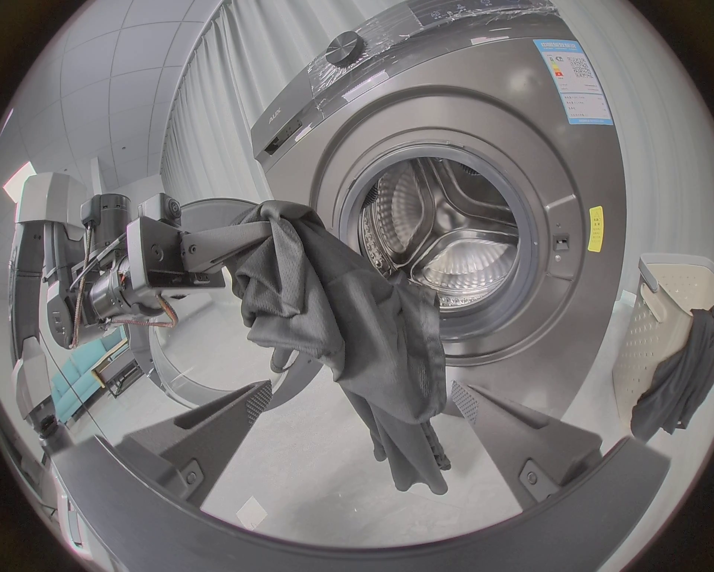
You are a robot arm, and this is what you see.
the surface at (315, 408) observed depth	62.8 centimeters.
the surface at (189, 188) distance to camera	177.2 centimeters.
the surface at (492, 183) to the surface at (402, 248) dist	45.3 centimeters.
range to the surface at (492, 183)	18.8 centimeters.
distance camera to the surface at (225, 219)	28.5 centimeters.
the surface at (469, 324) depth from viewpoint	29.8 centimeters.
the surface at (402, 248) or the surface at (317, 260) in front	The surface at (317, 260).
